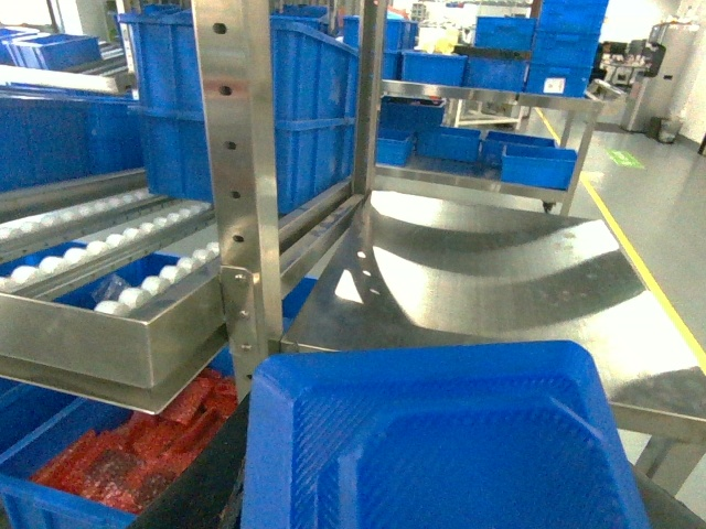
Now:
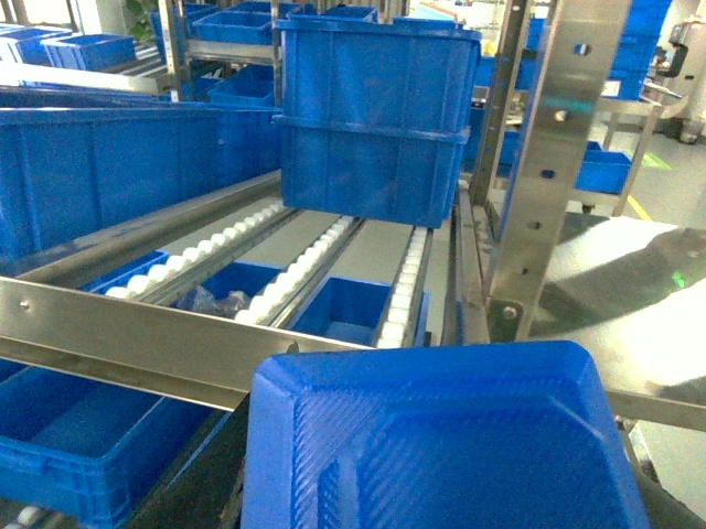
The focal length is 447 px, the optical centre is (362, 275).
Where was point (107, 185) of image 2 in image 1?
out of view
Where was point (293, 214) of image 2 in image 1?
[166, 202]
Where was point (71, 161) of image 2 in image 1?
out of view
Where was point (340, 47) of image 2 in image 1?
[179, 39]
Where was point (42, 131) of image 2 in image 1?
out of view
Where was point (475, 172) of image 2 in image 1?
[354, 162]
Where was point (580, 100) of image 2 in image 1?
[241, 76]
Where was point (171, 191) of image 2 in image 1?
[20, 177]
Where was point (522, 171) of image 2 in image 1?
[215, 144]
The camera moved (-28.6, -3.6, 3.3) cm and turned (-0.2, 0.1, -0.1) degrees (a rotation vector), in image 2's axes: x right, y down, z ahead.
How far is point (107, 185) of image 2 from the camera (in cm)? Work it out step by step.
In image 1: out of view, so can't triangulate
Depth by eye ≈ 60.8 cm
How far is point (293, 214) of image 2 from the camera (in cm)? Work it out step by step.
In image 1: (166, 202)
Lens distortion: small
Without the rotation = (166, 202) rotated by (0.2, -0.1, 0.1) degrees = (165, 200)
Disparity in x = 165 - 293 = -128 px
Pixels from centre = 165 - 362 = -197 px
Depth = (focal length * move right - pixels from centre * move ahead) / disparity = (447 * (-28.6) - (-197) * 3.3) / (-128) = (-12784.2 - (-650.1)) / (-128) = -12134.1 / (-128) = 94.8 cm
